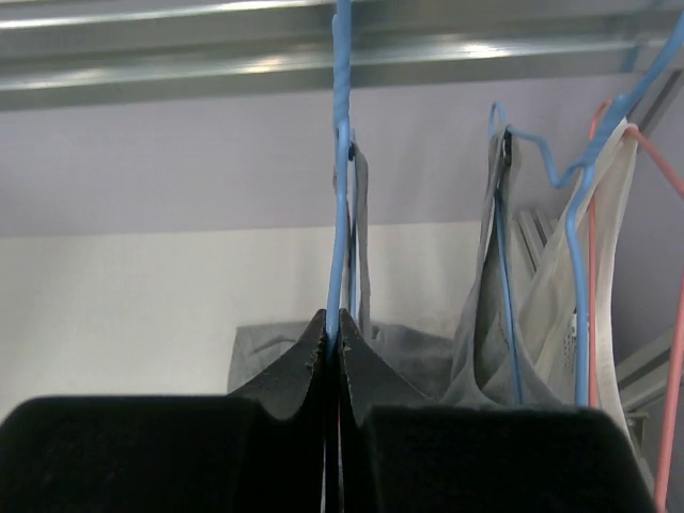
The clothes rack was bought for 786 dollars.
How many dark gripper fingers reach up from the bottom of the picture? Two
I need to know: is pixel <664, 275> nearer the camera than pixel <176, 335> is? Answer yes or no. Yes
Give the depth of pixel <435, 187> relative to the camera. No need to be exact. 646 millimetres
Is the point at <214, 53> nearer to the camera than the grey garment at <487, 321>, or the other way round? The point at <214, 53>
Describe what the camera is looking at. Blue and pinkish hangers are in view in front of a pale wall, with a metal rail or bar running across the top. Grey and cream fabric hangs on the right, with more grey fabric near the middle. A pair of dark gripper fingers reaches in from the bottom edge.
Report the depth value at the point at <555, 289>. No need to be exact. 368 millimetres
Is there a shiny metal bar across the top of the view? Yes, there is.
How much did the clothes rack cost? 786 dollars
